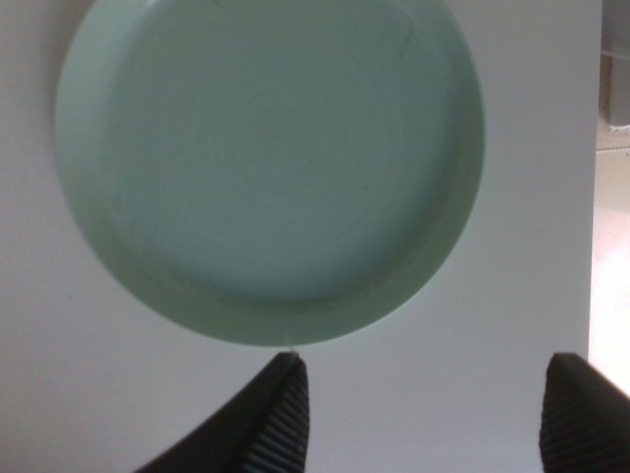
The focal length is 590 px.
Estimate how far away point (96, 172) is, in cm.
27.3
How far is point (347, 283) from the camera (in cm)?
27.5
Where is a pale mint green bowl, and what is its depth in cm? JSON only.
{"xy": [271, 118], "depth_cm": 27.1}
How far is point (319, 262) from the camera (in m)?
0.275
